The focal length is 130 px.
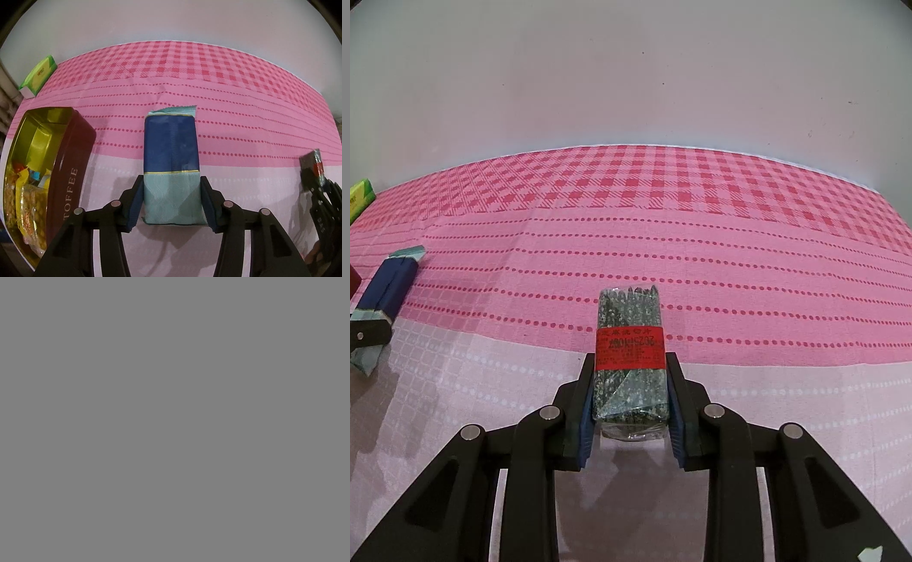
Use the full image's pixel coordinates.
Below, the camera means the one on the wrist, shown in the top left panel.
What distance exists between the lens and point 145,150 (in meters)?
0.115

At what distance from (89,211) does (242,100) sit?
0.733 feet

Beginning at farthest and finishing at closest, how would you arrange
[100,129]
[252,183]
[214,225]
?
[100,129] > [252,183] > [214,225]

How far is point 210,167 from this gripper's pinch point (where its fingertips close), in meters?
0.043

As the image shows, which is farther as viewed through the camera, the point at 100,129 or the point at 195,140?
the point at 100,129

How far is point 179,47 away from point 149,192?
29.2 centimetres

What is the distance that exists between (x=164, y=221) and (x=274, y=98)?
26.3cm

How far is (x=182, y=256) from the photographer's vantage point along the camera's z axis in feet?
0.316

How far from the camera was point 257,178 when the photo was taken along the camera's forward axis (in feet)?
0.416

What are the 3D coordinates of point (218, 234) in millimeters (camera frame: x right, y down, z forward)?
(47, 91, 105)

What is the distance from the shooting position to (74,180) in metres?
0.111

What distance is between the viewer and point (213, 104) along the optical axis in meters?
0.166

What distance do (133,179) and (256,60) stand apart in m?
0.379

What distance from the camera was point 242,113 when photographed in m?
0.162

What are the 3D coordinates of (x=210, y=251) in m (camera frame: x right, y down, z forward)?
(0.040, 0.110, 0.097)

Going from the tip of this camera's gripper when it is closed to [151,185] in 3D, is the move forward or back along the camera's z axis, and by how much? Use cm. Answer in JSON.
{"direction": "back", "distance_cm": 2.6}

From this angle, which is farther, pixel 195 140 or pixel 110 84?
pixel 110 84

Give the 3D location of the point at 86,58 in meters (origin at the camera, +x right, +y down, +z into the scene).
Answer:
(-0.236, -0.240, 0.248)

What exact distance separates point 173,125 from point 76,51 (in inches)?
16.60

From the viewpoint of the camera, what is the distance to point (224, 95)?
174mm

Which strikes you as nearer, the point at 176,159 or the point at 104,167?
the point at 176,159

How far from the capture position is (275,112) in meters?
0.165

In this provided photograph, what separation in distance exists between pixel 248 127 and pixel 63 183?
0.226 metres

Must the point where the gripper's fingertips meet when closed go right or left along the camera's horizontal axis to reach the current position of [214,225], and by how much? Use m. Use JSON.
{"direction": "right", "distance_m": 0.025}

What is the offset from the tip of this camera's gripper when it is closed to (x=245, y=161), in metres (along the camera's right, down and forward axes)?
(0.086, -0.015, 0.005)

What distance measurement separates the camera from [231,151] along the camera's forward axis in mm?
140

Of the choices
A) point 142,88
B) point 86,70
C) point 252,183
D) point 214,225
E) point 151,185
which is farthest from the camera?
point 86,70
